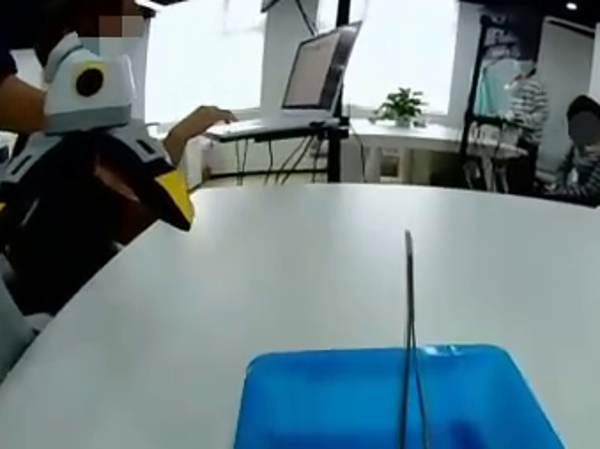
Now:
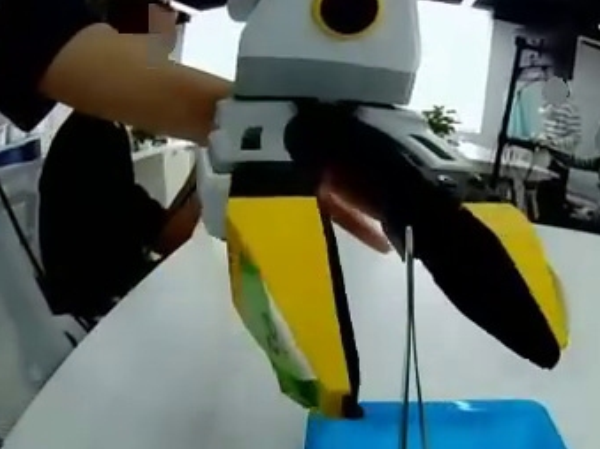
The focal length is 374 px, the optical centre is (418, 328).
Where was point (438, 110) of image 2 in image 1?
[404, 92]
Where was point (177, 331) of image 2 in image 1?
[135, 310]
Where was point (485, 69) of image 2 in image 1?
[452, 50]
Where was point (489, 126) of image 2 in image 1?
[456, 106]
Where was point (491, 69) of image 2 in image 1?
[457, 50]
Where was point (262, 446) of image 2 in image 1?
[213, 414]
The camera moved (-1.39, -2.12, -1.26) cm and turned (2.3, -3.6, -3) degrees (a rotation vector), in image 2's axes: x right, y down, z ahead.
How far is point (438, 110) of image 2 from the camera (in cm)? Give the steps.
In image 1: (404, 92)
Lens distortion: too large to triangulate
Depth ≈ 280.2 cm
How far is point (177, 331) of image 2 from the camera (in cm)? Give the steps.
In image 1: (135, 310)
Lens distortion: too large to triangulate
Depth ≈ 29.4 cm
